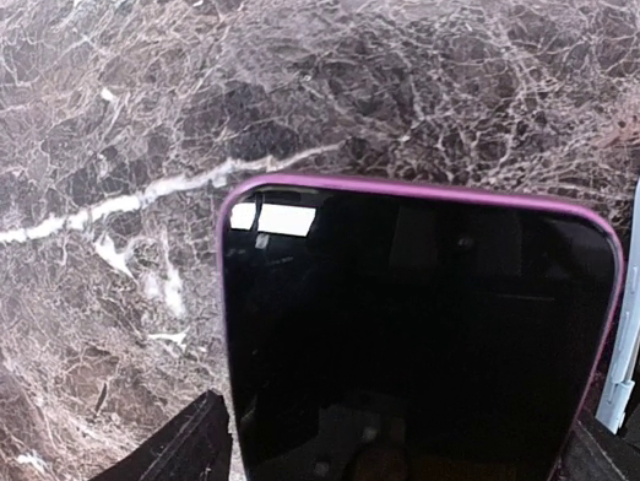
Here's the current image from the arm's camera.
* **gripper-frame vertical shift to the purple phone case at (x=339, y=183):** up: 5.0 centimetres
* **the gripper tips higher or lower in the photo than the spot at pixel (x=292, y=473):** higher
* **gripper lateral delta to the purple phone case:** left: 1.0 centimetres
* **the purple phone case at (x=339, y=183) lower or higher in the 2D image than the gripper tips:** higher
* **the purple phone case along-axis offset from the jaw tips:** 2.7 centimetres
